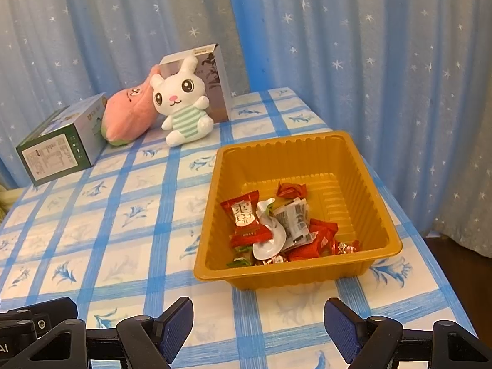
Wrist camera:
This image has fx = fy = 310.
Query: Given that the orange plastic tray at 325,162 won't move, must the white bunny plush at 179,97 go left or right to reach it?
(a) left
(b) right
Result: b
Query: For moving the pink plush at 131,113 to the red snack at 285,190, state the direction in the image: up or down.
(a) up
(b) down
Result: b
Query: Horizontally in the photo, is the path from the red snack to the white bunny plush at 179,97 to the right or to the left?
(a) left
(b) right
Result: a
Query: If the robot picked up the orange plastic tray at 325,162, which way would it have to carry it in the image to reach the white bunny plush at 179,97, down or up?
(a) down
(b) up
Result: b
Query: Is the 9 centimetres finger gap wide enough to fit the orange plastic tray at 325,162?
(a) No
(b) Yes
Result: a
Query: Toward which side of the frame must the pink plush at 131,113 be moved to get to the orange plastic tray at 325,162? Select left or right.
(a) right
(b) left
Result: a
